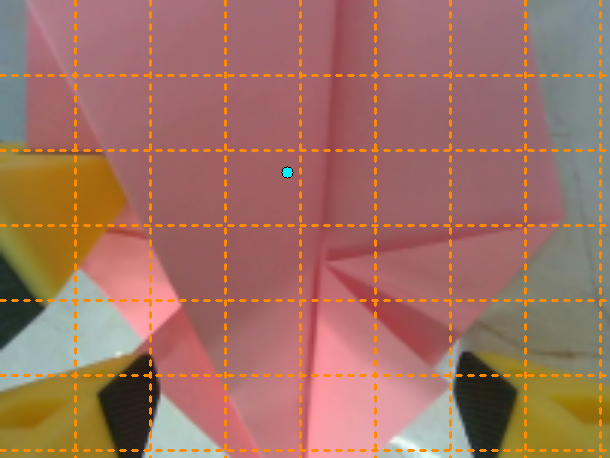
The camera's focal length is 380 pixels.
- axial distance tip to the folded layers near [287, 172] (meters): 0.017
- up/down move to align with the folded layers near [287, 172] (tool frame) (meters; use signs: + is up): 0.046
